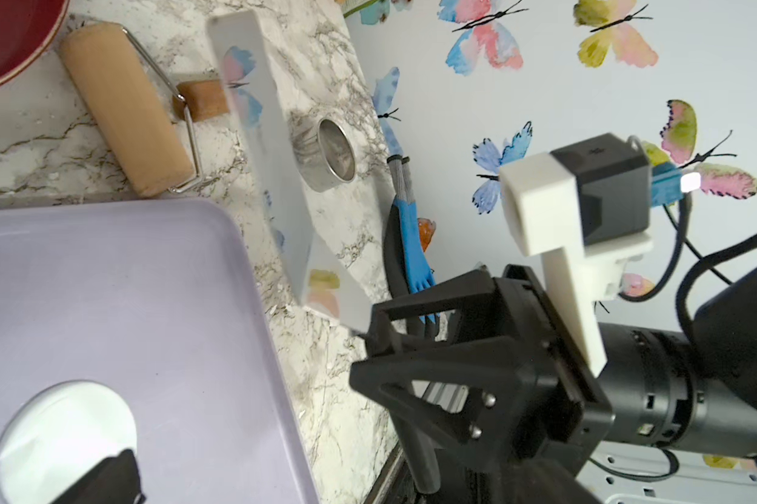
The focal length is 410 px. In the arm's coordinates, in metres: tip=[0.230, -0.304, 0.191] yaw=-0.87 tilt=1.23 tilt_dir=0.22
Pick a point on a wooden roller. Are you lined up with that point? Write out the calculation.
Wooden roller: at (128, 108)
Going straight down, the gripper lands at: (24, 488)
Error right in the picture ≈ -0.018 m, ignoring height (the point only appears right of the landing spot because of the viewpoint)
Error up in the picture ≈ 0.189 m
Picture right, in the arm's axes = (cos(yaw), sin(yaw)) = (cos(-0.87), sin(-0.87)) = (0.645, -0.764)
Picture up, in the arm's axes = (-sin(yaw), cos(yaw)) = (0.764, 0.645)
Move = error right × picture right + error up × picture up = -0.018 × (0.645, -0.764) + 0.189 × (0.764, 0.645) = (0.133, 0.136) m
New position = tip + move = (0.230, -0.304) + (0.133, 0.136) = (0.363, -0.168) m
Distance to move = √(0.133² + 0.136²) = 0.190 m
Lined up (within 0.02 m)? 0.190 ≥ 0.02, so no
